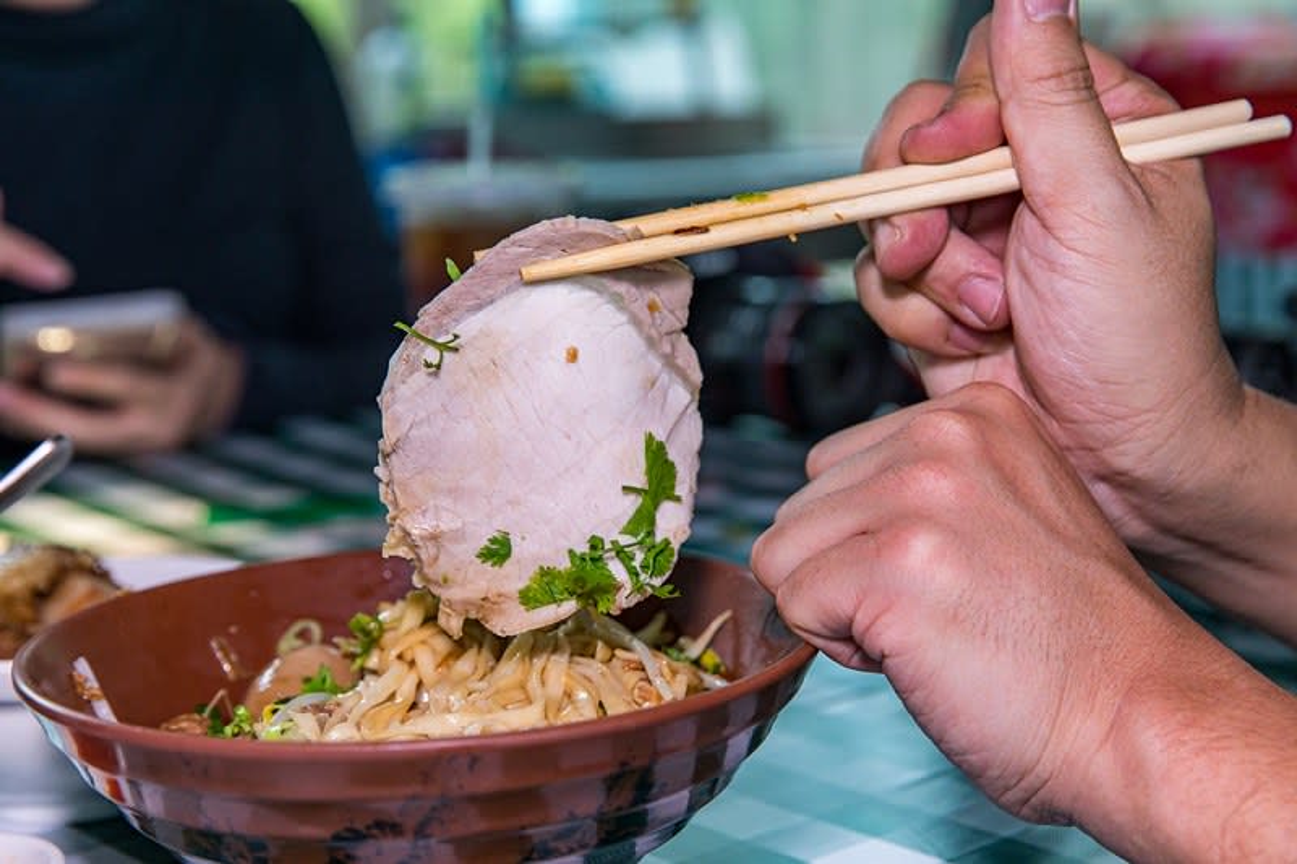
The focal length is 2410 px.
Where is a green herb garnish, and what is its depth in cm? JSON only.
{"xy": [624, 550], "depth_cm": 57.9}
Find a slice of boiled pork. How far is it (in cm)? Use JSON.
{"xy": [537, 428], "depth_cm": 56.8}
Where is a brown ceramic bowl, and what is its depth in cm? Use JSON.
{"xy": [391, 778], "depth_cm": 49.6}
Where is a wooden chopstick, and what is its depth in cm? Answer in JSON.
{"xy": [913, 172], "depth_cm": 62.5}
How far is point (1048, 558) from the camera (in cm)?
54.9
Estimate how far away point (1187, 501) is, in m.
0.669
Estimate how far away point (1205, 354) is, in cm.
63.8
